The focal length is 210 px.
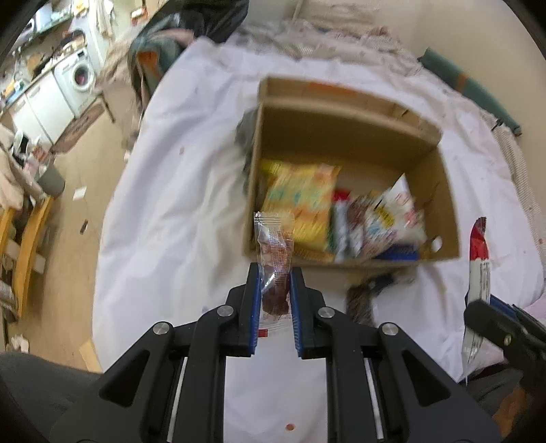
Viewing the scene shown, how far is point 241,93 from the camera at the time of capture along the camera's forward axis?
45.8 cm

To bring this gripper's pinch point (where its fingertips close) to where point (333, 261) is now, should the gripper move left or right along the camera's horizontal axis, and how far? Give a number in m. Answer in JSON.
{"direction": "right", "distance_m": 0.060}

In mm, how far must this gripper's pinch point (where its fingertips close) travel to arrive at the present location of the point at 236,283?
141

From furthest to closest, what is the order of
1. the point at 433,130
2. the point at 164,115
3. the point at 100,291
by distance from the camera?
the point at 164,115, the point at 433,130, the point at 100,291

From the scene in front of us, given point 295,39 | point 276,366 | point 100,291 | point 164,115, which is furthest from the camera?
point 295,39

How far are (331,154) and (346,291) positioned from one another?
0.21 m

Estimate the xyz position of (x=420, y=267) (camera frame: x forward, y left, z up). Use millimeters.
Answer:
(274, -236, -80)

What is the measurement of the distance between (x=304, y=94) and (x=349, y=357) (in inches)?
17.07

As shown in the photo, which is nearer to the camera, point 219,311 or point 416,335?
point 219,311

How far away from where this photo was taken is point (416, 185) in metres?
0.31

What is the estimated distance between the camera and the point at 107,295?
226 mm

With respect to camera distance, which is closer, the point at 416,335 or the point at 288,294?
the point at 288,294

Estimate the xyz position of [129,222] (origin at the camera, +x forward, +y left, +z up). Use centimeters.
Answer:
(28.6, 23.7, -0.6)

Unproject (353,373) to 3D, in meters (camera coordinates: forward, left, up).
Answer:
(0.046, -0.023, -0.046)

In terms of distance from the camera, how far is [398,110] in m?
0.35

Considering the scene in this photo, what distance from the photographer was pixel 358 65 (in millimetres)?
645

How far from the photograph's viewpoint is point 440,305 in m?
0.24

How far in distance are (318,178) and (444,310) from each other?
0.974ft

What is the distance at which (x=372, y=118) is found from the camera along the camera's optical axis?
0.24 metres

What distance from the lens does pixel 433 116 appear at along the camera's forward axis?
499 mm

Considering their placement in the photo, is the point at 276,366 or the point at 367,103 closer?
the point at 276,366

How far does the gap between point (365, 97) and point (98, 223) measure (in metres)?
1.28

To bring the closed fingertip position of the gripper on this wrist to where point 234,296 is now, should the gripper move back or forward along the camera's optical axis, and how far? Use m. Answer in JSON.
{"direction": "back", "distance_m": 0.041}

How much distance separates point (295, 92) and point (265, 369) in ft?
1.53

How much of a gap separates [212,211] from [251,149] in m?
0.12

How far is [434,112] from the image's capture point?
19.98 inches

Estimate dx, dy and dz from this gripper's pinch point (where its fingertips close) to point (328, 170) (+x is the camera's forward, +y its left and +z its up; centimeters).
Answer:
(7.8, -5.7, 8.5)
